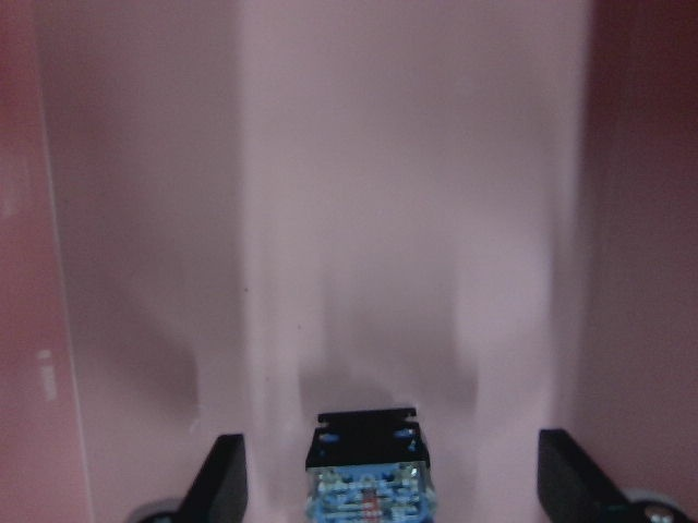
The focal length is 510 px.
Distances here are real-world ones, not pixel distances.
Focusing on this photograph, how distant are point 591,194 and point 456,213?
0.130 feet

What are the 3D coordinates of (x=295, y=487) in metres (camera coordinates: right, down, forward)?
(-0.019, 0.076, 0.171)

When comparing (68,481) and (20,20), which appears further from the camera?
(68,481)

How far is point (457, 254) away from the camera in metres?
0.15

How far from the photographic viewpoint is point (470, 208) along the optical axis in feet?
0.49

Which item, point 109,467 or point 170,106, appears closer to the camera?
point 170,106

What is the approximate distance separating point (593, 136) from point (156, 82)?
4.96 inches

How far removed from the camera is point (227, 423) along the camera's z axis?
16.6cm

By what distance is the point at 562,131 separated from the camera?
14.5cm

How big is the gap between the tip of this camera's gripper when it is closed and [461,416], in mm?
26

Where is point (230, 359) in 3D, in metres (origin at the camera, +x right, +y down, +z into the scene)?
(-0.038, 0.031, 0.161)

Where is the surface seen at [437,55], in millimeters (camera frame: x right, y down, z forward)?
(24, -58, 141)

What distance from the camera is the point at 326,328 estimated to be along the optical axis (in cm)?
15.9

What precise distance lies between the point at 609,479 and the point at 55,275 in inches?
6.39

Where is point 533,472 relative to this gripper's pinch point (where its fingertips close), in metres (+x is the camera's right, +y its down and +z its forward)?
(0.049, 0.012, 0.007)

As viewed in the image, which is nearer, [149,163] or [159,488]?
[149,163]

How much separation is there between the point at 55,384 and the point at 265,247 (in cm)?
8.1

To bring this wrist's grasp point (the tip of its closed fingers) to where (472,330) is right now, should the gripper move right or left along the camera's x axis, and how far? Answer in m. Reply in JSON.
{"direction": "right", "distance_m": 0.026}

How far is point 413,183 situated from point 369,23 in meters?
0.05

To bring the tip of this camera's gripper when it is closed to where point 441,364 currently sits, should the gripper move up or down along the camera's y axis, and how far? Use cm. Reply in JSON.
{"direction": "up", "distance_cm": 2.6}

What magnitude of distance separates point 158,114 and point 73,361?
0.08m

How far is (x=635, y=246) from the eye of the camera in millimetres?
151

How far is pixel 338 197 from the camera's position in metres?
0.15

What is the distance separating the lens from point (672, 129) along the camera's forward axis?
14.4 centimetres

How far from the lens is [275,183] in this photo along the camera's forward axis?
0.491 feet
